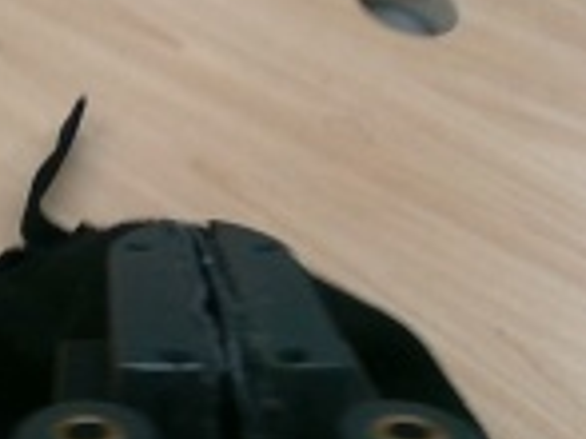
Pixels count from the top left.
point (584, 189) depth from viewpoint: 0.368m
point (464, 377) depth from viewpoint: 0.288m
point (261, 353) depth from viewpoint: 0.084m
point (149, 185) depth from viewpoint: 0.297m
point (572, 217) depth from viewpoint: 0.354m
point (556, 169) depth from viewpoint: 0.370m
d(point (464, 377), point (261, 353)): 0.214m
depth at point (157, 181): 0.299m
